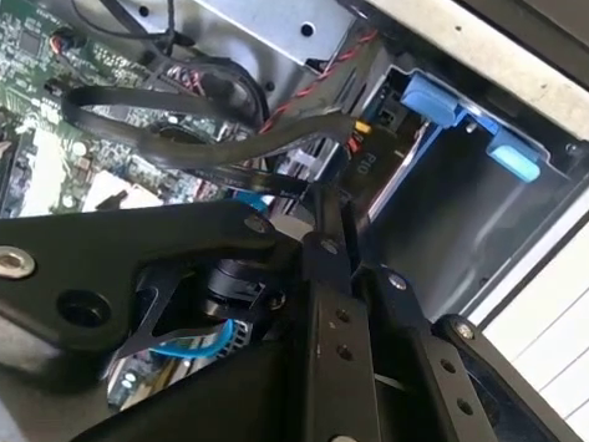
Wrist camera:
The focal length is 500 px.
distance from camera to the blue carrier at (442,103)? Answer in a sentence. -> The distance between the camera and the blue carrier at (442,103) comes out to 143 millimeters.
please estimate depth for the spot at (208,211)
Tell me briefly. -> The depth of the spot at (208,211) is 112 millimeters.
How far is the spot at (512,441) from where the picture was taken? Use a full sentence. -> The z-distance from the camera to the spot at (512,441) is 95 millimeters.
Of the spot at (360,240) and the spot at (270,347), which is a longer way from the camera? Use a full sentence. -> Looking at the spot at (360,240) and the spot at (270,347), the one further back is the spot at (360,240).
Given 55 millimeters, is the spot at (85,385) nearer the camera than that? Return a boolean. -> False
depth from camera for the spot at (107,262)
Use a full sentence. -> From where the picture was taken, the spot at (107,262) is about 85 millimeters away.
